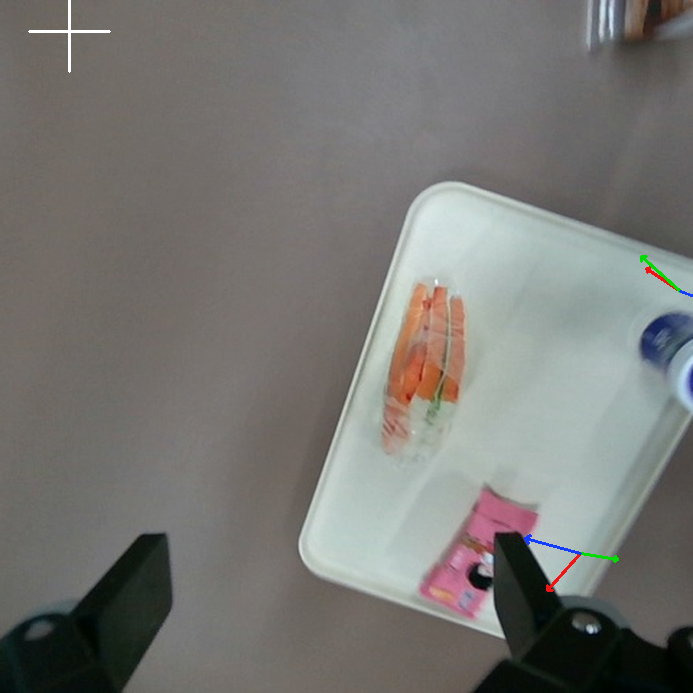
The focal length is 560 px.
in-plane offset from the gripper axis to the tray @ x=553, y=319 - 6.0in right, 1.5in up.
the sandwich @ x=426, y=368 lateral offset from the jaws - 1.8in right.
